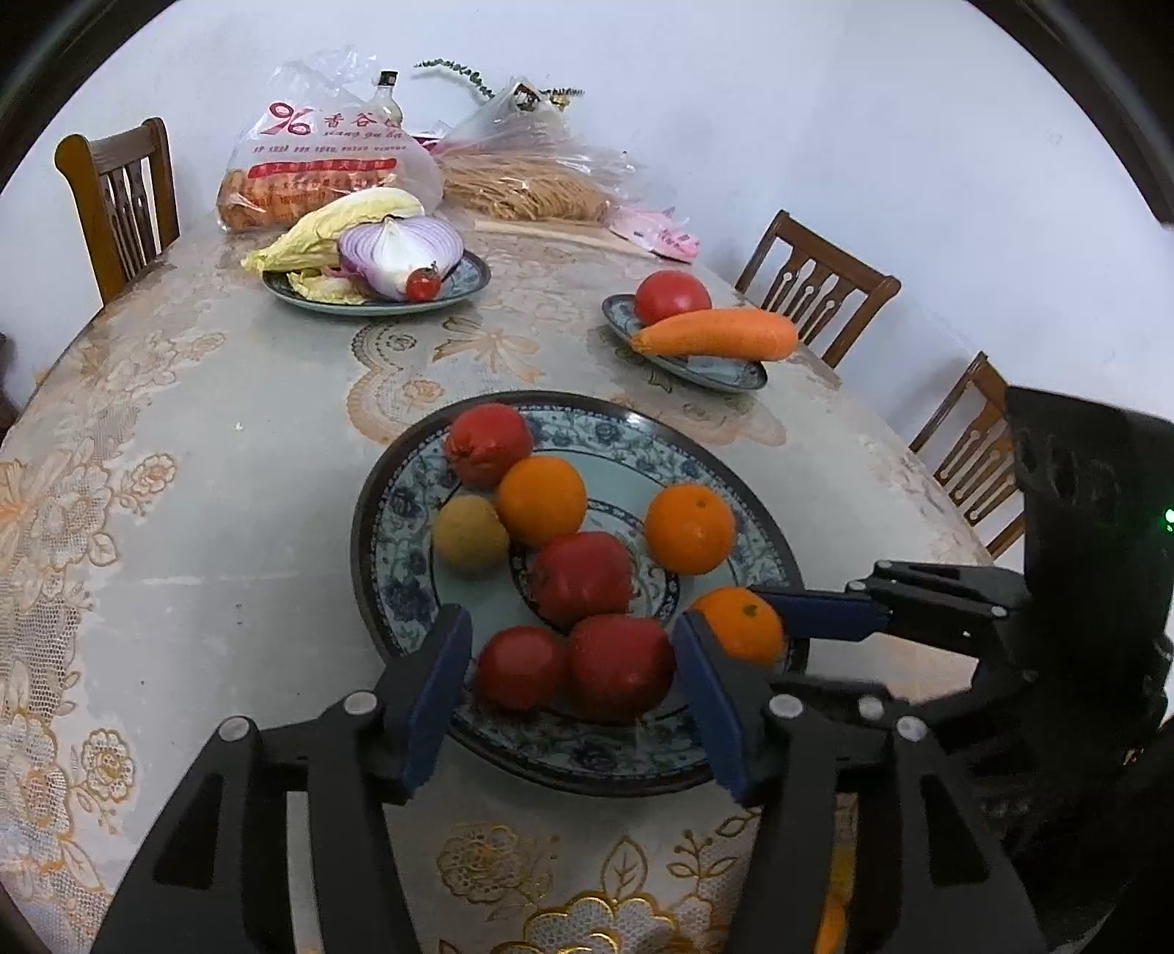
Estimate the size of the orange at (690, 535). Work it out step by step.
Actual size ≈ 3.4 cm
Edge pixels: (690, 483), (690, 574)
Apparent size = 574 − 483 = 91 px
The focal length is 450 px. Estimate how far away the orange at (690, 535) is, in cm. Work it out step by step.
Depth = focal length × actual size ÷ apparent size = 450 × 3.4 ÷ 91 = 16.8 cm
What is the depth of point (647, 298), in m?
0.325
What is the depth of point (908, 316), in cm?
88.5
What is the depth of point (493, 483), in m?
0.163
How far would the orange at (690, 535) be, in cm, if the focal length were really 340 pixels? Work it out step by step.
Depth = focal length × actual size ÷ apparent size = 340 × 3.4 ÷ 91 = 12.7 cm
